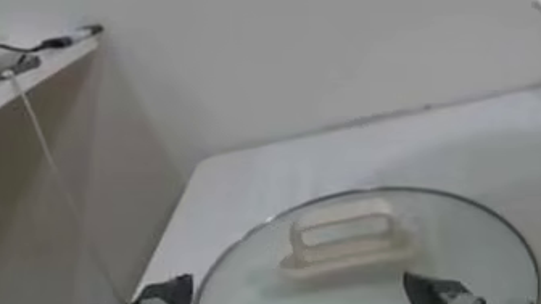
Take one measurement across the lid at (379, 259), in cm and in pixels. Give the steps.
Real size ≈ 27.9 cm
Endpoints: (217, 262), (534, 257)
Size in pixels = √((534 - 217)² + (262 - 257)²) = 317 px
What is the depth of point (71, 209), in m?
0.86
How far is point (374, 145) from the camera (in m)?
0.67
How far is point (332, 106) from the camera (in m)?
0.74
